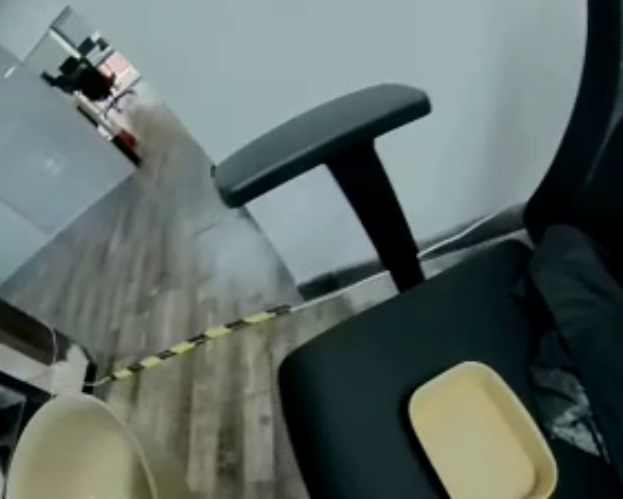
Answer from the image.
In camera coordinates, the surface at (311,404) has a depth of 0.459 meters.
In camera coordinates, the surface at (289,134) has a depth of 0.393 meters.
In camera coordinates, the surface at (253,400) has a depth of 0.983 meters.
In camera coordinates, the surface at (247,426) has a depth of 0.926 meters.
In camera coordinates, the surface at (429,442) has a depth of 0.391 meters.
In camera coordinates, the surface at (342,382) has a depth of 0.468 meters.
Measured from the camera, the surface at (435,169) is 0.928 meters away.
The distance of the surface at (429,442) from the surface at (253,400) is about 0.715 meters.
